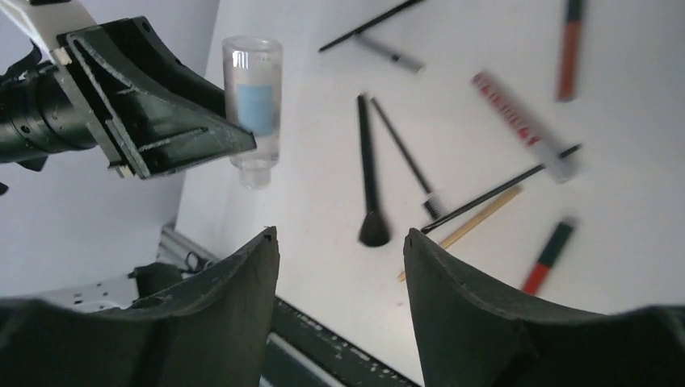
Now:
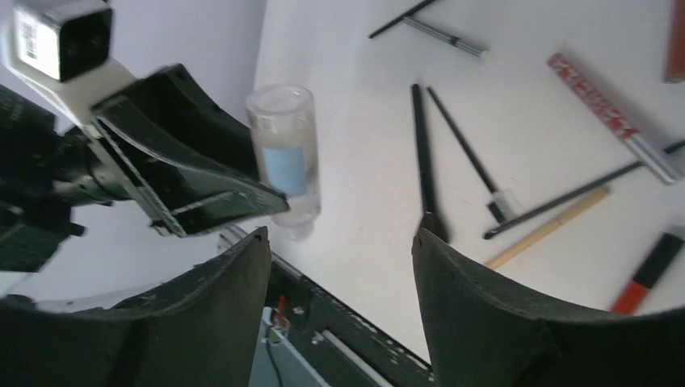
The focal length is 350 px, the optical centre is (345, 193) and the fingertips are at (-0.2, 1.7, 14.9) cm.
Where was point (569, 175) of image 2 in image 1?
[489, 176]
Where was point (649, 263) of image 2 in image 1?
[549, 247]
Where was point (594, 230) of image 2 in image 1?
[510, 223]
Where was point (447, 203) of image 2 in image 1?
[388, 204]
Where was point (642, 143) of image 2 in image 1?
[544, 149]
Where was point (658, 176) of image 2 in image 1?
[556, 175]
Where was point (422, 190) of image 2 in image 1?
[366, 192]
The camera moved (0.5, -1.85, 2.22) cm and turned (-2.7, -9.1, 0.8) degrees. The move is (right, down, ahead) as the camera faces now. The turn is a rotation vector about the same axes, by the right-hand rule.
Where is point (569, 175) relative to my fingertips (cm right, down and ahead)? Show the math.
Match in image 1: (489, 176)
Lens distortion: small
Without the rotation = (489, 176) rotated by (2.7, 9.1, -0.8) degrees = (559, 155)
Shift in y = 155 − 175 = -20 px
Pixels from centre = 155 − 193 = -38 px
Depth = (focal length × move down − pixels from centre × move ahead) ÷ shift = (350 × (-1.85) − (-38) × 2.22) ÷ (-20) = (-647.5 − (-84.36)) ÷ (-20) = -563.14 ÷ (-20) = 28.2 cm
Right of the camera ≈ 18.2 cm
Down from the camera ≈ -1.5 cm
Offset = (right, down, depth) − fingertips = (18.2, -1.5, 28.2) − (-0.2, 1.7, 14.9) = (18.4, -3.2, 13.3) cm
Between the fingers? no
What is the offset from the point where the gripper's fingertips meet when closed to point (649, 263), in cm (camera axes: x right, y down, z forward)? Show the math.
Match in image 1: (549, 247)
Lens distortion: small
Without the rotation = (549, 247) rotated by (2.7, 9.1, -0.8) degrees = (631, 232)
Shift in y = 232 − 263 = -31 px
Pixels from centre = 232 − 193 = 39 px
Depth = (focal length × move down − pixels from centre × move ahead) ÷ shift = (350 × (-1.85) − 39 × 2.22) ÷ (-31) = (-647.5 − 86.58) ÷ (-31) = -734.08 ÷ (-31) = 23.7 cm
Right of the camera ≈ 20.9 cm
Down from the camera ≈ 4.8 cm
Offset = (right, down, depth) − fingertips = (20.9, 4.8, 23.7) − (-0.2, 1.7, 14.9) = (21.1, 3.1, 8.8) cm
Between the fingers? no
